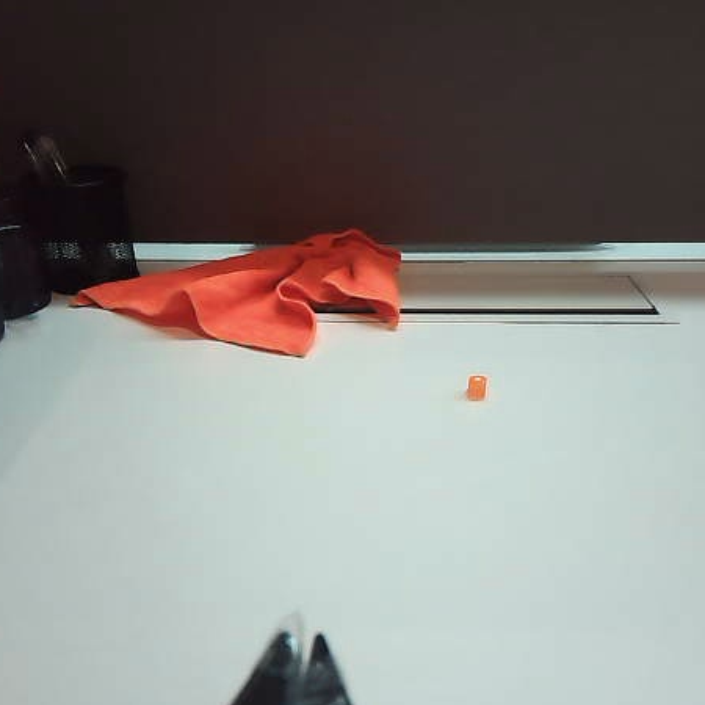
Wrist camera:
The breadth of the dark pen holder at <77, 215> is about 8.1 cm.
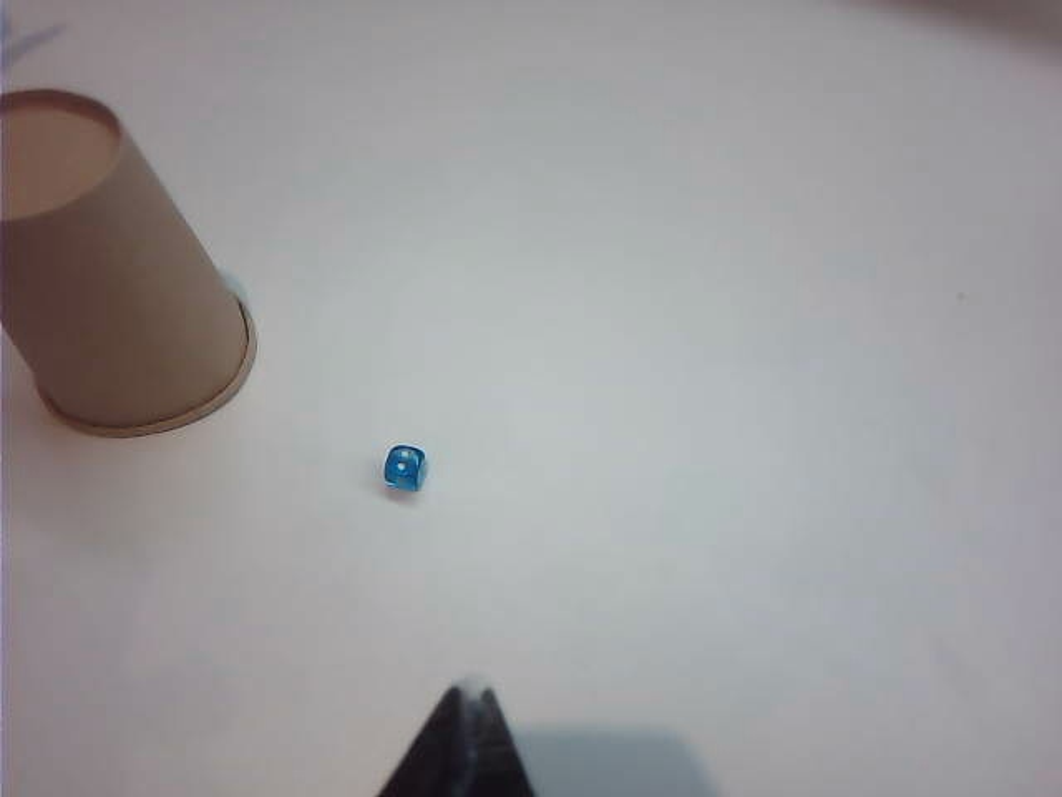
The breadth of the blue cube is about 1.4 cm.
